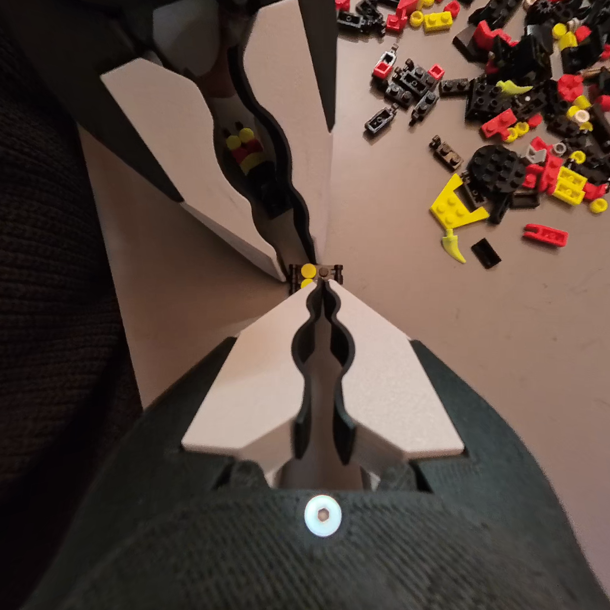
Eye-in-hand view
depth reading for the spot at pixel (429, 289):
0.165 m
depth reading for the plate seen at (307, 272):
0.162 m
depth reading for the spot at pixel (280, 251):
0.170 m
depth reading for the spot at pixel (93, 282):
0.162 m
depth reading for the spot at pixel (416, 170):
0.172 m
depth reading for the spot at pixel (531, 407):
0.155 m
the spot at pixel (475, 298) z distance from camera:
0.163 m
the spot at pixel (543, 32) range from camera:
0.172 m
